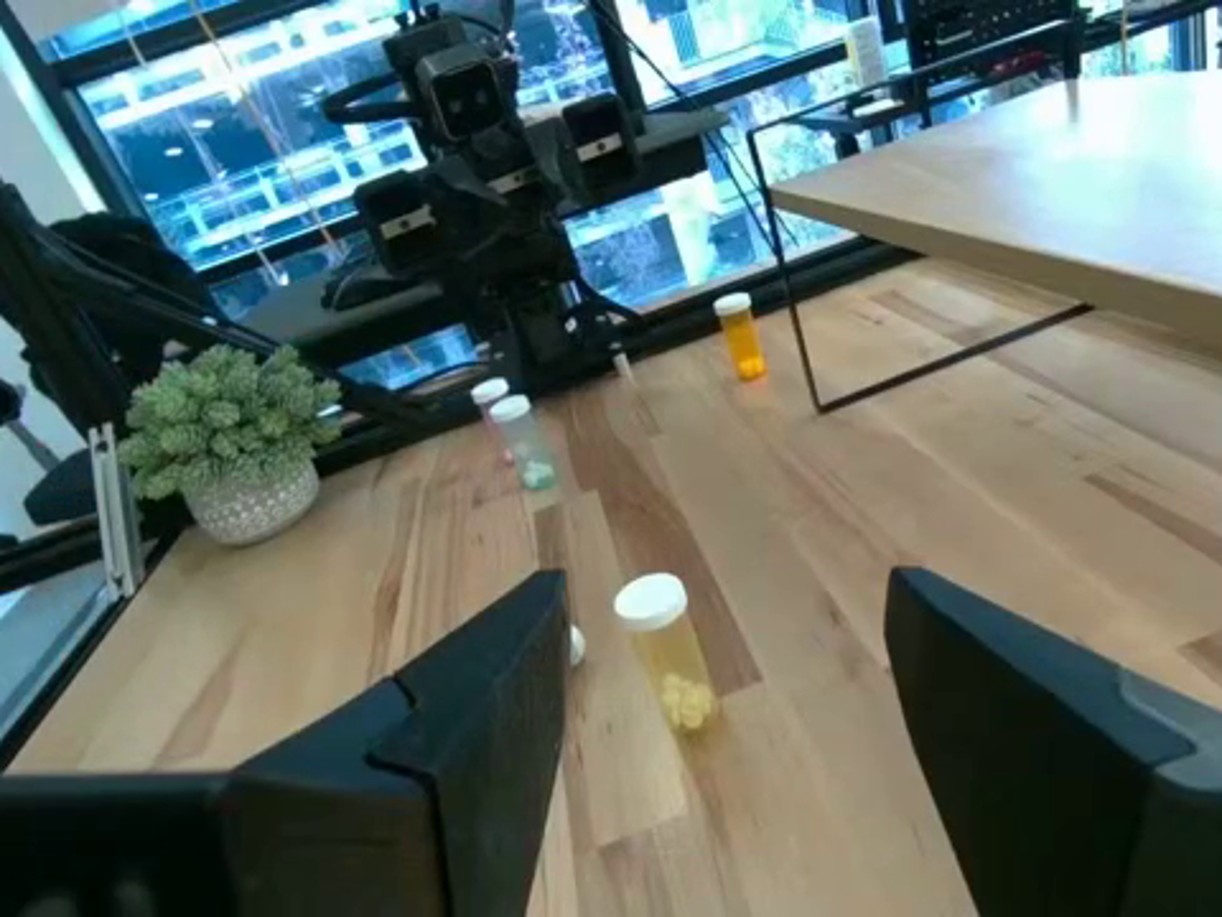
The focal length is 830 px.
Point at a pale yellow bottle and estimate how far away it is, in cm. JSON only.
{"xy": [650, 602], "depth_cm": 30.4}
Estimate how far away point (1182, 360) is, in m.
0.46
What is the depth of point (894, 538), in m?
0.40
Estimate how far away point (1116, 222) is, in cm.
25.0
